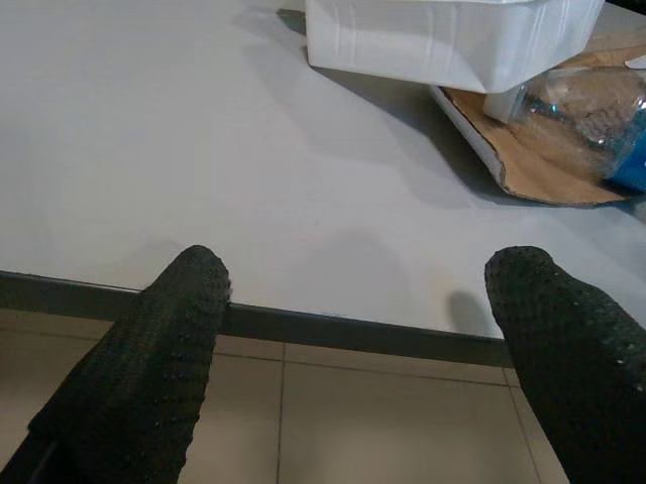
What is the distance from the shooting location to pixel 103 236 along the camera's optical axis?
11.1 centimetres

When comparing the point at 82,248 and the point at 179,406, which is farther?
the point at 82,248

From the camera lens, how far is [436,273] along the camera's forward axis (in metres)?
0.127

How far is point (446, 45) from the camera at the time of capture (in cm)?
15.1

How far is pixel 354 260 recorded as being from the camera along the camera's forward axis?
0.123 meters

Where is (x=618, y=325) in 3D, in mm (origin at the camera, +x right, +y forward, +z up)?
(46, 63, -13)

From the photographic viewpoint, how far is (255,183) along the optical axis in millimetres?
135

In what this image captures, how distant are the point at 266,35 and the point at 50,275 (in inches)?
6.31

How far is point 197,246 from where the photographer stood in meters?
0.095

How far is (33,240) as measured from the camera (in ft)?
0.344

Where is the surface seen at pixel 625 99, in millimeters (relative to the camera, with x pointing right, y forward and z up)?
(123, 165, 59)

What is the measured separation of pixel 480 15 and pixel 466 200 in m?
0.065

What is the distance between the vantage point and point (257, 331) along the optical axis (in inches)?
4.43

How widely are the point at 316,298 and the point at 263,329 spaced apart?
17 millimetres

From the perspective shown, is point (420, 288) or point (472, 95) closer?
point (420, 288)

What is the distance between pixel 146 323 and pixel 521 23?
0.505ft

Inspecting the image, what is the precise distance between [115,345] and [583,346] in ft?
0.243

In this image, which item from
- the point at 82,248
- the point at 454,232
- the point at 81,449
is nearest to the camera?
the point at 81,449

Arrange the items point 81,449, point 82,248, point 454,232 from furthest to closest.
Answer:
1. point 454,232
2. point 82,248
3. point 81,449

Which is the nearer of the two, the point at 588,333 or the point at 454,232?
the point at 588,333

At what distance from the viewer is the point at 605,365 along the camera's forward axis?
61mm

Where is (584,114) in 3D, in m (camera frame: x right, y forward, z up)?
(0.112, 0.174, 0.056)

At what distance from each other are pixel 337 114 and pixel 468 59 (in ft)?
0.181
